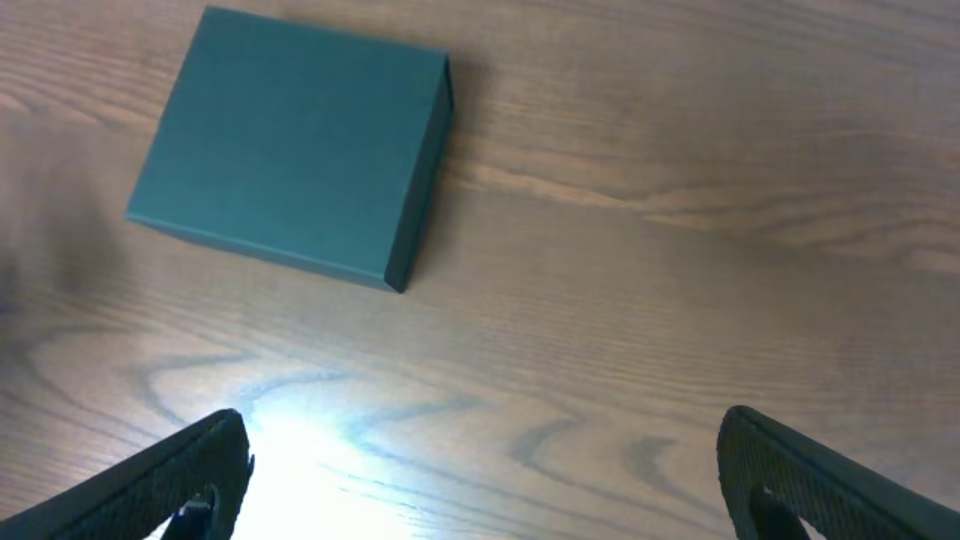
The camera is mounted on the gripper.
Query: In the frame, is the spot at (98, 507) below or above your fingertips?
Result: below
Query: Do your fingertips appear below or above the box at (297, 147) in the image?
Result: below
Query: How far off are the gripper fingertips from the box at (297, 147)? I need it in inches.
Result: 12.6 in
